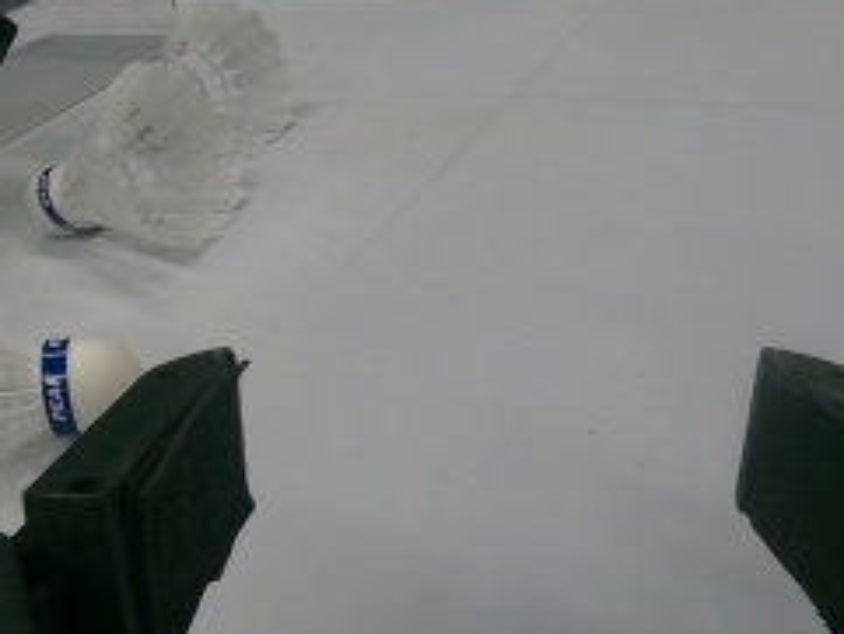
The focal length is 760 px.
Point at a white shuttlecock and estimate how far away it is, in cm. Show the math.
Pixel: (148, 176)
Endpoints: (108, 231), (212, 103)
Apparent size = sqrt((212 - 108)^2 + (231 - 103)^2) = 165 px
Actual size: about 6.2 cm
Distance = focal length * actual size / apparent size = 760 * 6.2 / 165 = 28.6 cm
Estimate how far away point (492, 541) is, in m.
0.156
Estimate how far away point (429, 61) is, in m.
0.369
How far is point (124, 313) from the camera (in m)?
0.245
